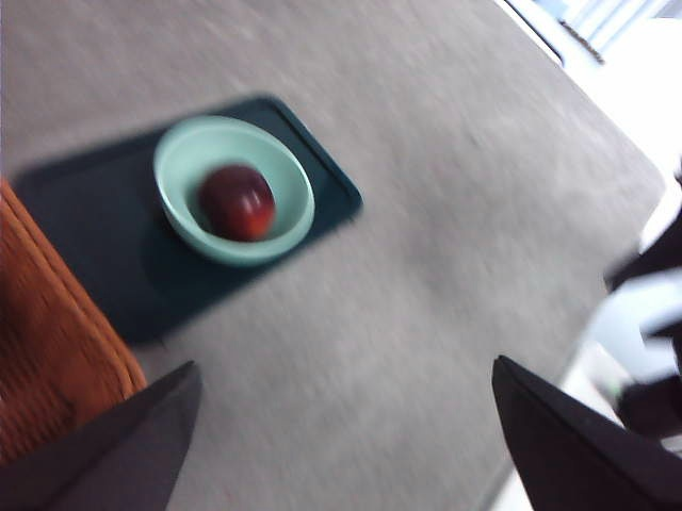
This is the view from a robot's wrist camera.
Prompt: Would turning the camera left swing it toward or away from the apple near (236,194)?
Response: Toward.

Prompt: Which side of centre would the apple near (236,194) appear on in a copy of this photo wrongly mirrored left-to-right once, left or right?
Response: Right.

